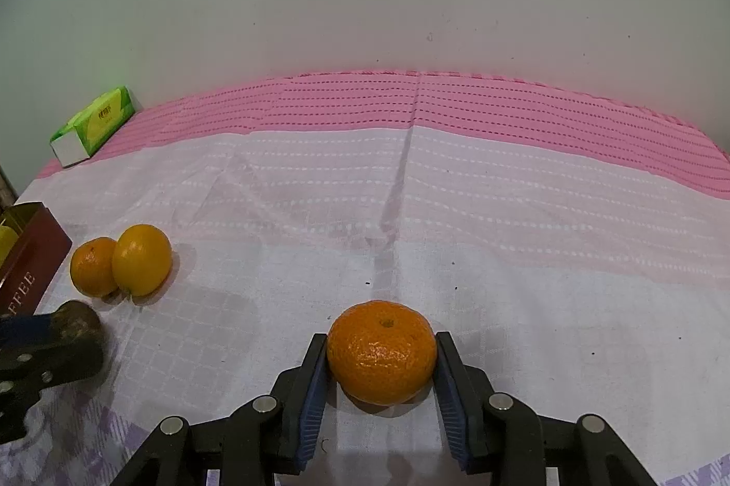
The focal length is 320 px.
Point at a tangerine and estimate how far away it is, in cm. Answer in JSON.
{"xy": [380, 343], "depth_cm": 9.6}
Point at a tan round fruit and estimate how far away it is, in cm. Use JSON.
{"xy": [141, 261], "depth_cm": 13.6}
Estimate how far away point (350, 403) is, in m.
0.112
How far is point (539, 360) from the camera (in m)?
0.118
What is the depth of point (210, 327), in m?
0.135
